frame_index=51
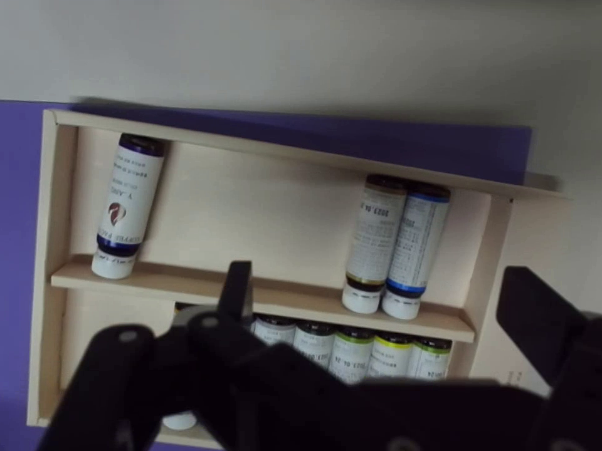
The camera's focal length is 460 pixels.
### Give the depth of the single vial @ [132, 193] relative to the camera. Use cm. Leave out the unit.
24.0

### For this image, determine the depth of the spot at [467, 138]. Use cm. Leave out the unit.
27.4

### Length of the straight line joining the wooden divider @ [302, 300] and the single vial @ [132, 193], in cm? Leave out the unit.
11.2

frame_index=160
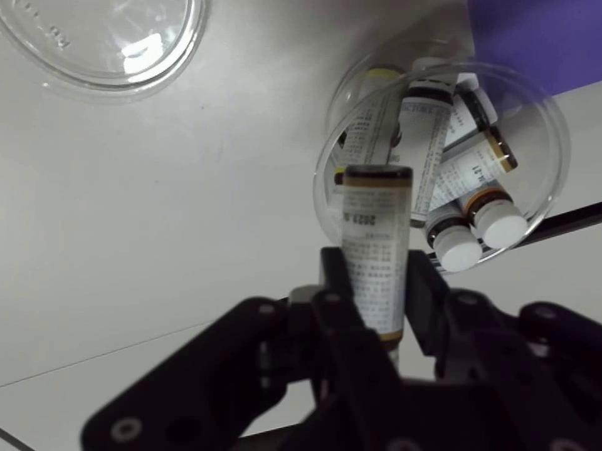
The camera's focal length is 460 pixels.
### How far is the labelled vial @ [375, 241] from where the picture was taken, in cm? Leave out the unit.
15.6

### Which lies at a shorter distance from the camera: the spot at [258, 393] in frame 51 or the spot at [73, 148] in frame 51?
spot at [258, 393] in frame 51

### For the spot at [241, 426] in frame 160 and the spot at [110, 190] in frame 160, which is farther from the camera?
spot at [110, 190] in frame 160

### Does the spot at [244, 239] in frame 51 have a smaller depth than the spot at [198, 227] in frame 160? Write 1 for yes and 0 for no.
1

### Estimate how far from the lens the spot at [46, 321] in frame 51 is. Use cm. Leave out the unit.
25.3

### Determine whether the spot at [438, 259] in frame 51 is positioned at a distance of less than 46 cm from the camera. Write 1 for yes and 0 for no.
1

